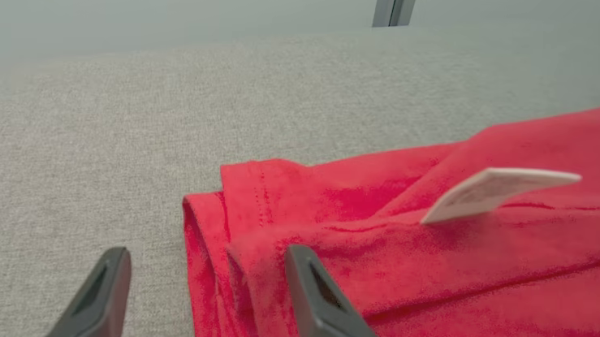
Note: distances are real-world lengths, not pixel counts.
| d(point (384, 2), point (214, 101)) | 495 mm |
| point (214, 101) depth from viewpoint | 260 mm |
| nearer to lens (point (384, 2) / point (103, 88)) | point (103, 88) |
